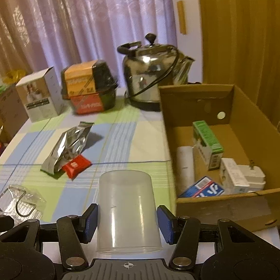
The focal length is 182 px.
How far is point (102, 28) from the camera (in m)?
1.196
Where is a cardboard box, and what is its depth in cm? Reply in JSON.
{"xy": [221, 208], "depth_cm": 19.8}
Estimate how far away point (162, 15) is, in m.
1.051
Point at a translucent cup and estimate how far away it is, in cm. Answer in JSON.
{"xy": [127, 211], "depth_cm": 12.9}
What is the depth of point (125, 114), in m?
0.598
